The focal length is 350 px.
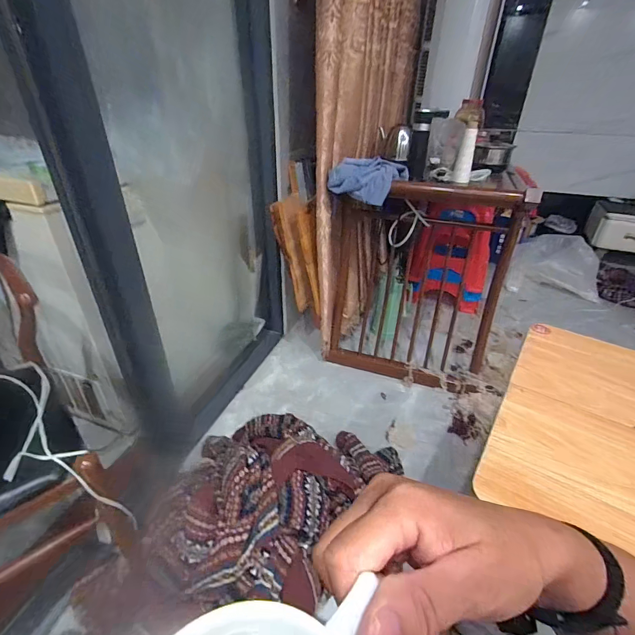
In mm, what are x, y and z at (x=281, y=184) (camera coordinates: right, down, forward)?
(-124, -461, 1224)

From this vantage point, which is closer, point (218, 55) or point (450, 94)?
point (218, 55)

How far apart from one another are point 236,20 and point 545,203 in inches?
66.39

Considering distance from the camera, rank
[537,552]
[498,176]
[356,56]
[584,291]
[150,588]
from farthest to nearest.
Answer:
[584,291] > [498,176] > [356,56] > [150,588] > [537,552]

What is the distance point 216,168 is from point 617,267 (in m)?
1.673

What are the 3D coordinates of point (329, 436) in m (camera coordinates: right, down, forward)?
(0.037, 0.374, 1.114)

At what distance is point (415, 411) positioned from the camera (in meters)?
1.154

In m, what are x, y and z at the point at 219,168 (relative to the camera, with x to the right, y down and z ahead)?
(-0.318, -0.483, 1.143)

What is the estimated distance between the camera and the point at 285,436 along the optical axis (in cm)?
85.8

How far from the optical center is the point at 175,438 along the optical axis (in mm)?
1204

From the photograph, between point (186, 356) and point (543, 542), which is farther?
point (186, 356)

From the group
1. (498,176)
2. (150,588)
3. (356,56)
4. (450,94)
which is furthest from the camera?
(450,94)

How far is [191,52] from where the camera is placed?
1033 mm

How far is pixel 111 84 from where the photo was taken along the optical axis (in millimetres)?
1057

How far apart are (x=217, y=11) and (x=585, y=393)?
1295mm

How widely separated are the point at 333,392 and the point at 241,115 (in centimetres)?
94.3

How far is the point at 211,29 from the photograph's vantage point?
100.7 cm

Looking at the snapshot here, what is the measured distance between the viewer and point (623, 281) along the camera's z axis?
4.745 ft

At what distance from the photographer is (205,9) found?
0.988 meters

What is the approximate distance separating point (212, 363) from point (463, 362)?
954 millimetres

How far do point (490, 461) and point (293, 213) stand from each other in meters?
0.889

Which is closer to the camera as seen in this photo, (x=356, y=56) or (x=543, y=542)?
(x=543, y=542)

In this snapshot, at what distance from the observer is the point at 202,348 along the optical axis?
52.41 inches
